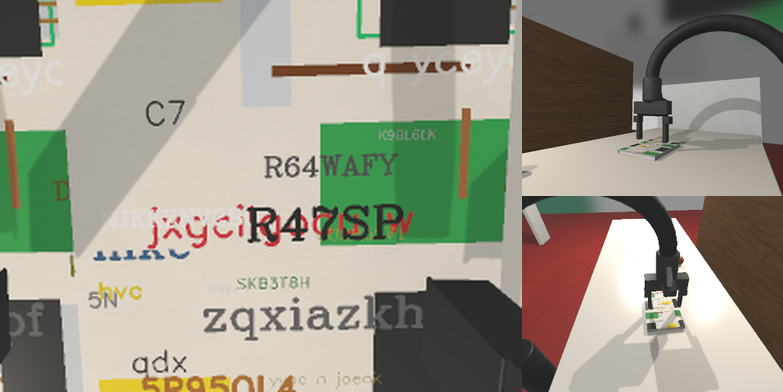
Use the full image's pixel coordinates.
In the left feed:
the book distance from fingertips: 1.6 cm
